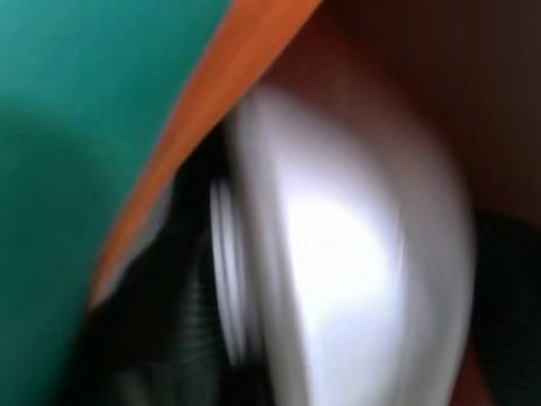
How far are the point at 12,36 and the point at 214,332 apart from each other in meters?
0.048

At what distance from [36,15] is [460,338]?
7.4 cm

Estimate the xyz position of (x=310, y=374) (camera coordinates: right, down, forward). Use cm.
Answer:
(0.5, 2.3, 6.4)

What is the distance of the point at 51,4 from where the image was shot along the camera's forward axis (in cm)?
6.7

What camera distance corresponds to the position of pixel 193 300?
0.066 meters

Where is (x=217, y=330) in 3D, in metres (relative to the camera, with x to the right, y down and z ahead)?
(-0.007, 0.018, 0.070)

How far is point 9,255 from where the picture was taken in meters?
0.069

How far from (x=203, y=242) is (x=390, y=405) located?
35 mm

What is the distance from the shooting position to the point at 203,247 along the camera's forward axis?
0.229 feet

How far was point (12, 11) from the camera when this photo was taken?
65mm

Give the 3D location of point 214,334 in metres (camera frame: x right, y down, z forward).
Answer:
(-0.008, 0.018, 0.069)

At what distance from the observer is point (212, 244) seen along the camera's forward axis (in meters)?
0.071

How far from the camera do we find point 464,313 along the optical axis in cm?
6.9

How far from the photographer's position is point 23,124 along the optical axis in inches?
2.69

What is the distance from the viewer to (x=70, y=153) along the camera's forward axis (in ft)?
0.236

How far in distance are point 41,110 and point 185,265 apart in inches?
1.15
